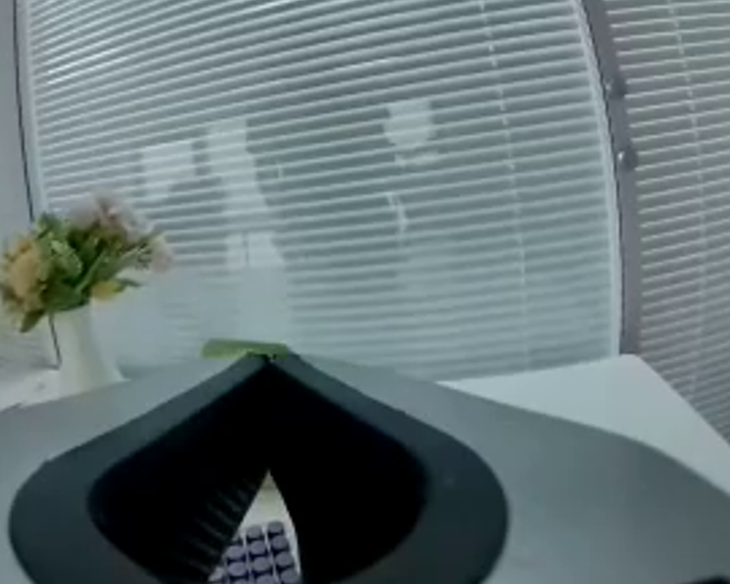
[request] Please verify whether the lens is less than 100 centimetres from the spot at pixel column 425, row 204.
[reply] yes
[request] What's the range from the camera to the spot at pixel column 171, row 231? (in cm) Digits only.
[reply] 65.8
[request] Is the spot at pixel column 617, row 147 nearer the camera than the spot at pixel column 231, row 301, or is it the reverse?
[reply] spot at pixel column 617, row 147
